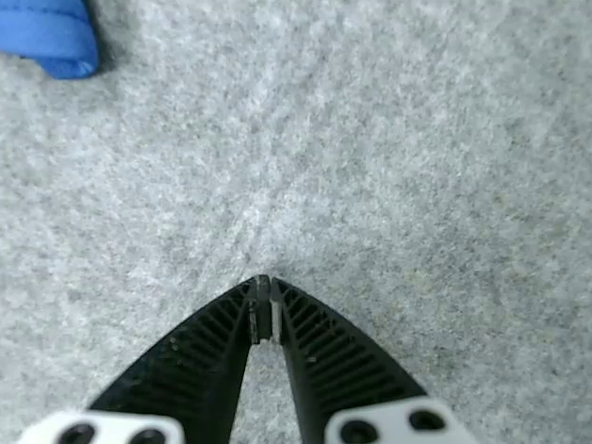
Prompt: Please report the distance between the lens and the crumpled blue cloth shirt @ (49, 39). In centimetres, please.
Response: roughly 9.9 centimetres

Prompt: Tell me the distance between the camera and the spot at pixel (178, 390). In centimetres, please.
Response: roughly 8.4 centimetres

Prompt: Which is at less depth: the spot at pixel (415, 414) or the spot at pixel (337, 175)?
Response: the spot at pixel (415, 414)

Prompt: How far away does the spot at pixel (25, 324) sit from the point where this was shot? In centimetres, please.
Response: roughly 13.3 centimetres

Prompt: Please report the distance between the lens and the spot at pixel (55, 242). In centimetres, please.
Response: roughly 12.8 centimetres

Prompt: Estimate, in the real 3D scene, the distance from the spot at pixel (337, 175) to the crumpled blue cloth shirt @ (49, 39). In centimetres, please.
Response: roughly 7.9 centimetres

